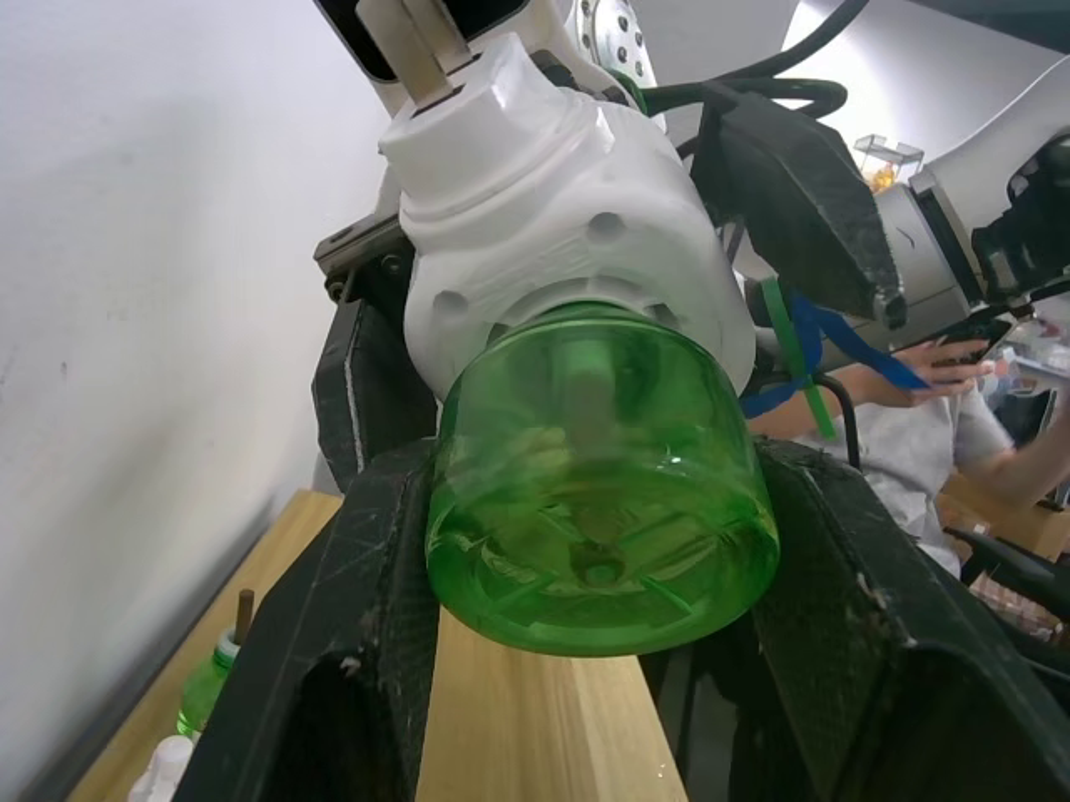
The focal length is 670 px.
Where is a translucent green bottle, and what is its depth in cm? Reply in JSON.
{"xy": [594, 485], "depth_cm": 7.9}
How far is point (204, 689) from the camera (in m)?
0.313
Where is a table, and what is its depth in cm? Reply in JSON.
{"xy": [544, 719], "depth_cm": 36.9}
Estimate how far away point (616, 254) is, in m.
0.097
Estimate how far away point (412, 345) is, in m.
0.110
